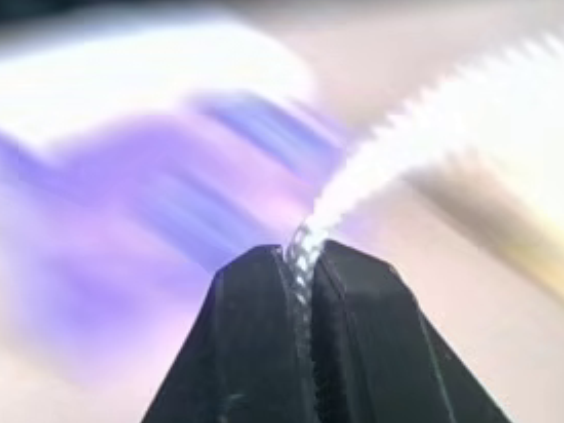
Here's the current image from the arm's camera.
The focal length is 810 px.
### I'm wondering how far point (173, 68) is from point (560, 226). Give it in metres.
0.160 metres

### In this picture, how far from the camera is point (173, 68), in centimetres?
29.6 centimetres

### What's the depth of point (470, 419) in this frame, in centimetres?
6.8 centimetres

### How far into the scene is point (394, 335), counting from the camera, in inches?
2.9 inches

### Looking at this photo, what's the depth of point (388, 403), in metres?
0.067 metres

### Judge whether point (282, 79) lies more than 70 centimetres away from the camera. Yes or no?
no

